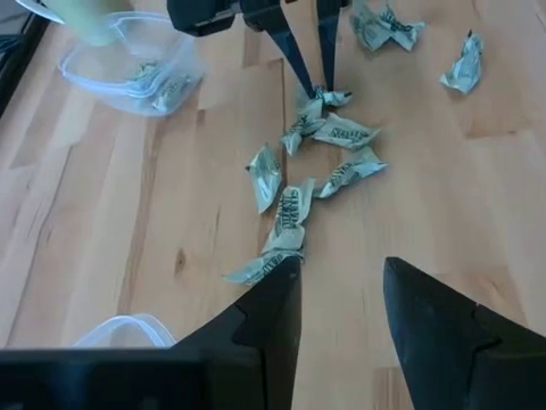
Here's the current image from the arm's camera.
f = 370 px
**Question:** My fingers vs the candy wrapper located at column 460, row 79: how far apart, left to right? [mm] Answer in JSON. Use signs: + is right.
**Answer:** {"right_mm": 102}

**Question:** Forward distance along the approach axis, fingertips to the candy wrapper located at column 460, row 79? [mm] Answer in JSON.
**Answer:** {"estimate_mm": 197}

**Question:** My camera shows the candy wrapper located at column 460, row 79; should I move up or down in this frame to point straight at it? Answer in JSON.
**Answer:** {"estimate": "up"}

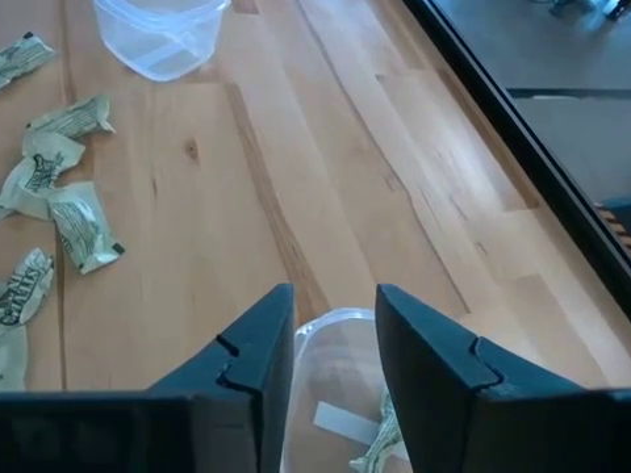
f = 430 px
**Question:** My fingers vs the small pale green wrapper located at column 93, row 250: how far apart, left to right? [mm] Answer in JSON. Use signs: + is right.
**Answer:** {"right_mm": -121}

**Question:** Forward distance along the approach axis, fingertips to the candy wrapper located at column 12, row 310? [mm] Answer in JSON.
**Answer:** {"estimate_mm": 76}

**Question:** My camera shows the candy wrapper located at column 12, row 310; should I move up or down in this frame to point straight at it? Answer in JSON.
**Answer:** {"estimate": "down"}

